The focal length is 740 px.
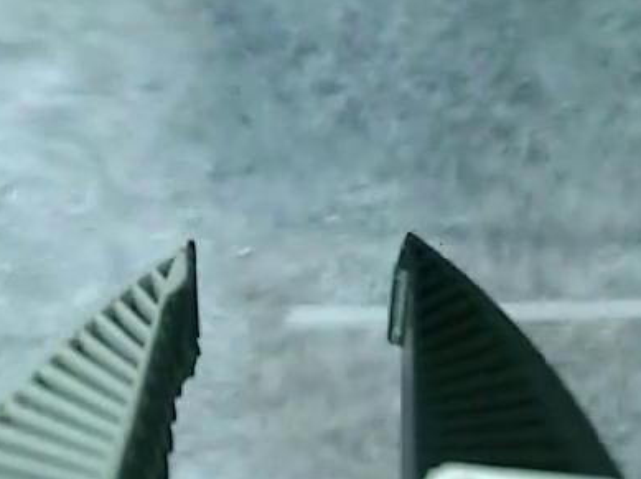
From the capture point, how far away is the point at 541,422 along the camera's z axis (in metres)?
0.09

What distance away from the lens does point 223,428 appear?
0.613 feet

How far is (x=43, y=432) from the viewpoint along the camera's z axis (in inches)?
3.57

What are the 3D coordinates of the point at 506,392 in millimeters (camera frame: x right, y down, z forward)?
(23, 19, 97)

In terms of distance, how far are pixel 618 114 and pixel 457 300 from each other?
2.64 inches

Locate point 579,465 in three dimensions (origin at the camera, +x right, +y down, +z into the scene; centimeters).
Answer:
(2.8, 2.5, 8.6)

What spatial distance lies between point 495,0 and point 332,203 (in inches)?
2.06

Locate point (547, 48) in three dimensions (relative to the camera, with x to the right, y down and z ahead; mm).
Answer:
(45, -38, 148)

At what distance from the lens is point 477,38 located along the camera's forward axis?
5.76 inches

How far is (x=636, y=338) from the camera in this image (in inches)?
7.14

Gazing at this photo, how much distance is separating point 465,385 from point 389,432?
0.10m

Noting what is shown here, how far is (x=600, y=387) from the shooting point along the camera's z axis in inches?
7.37

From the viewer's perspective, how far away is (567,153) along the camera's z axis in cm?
15.9

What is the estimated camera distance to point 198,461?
0.19 metres

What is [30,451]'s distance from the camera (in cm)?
8.8

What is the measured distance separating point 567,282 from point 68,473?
123mm
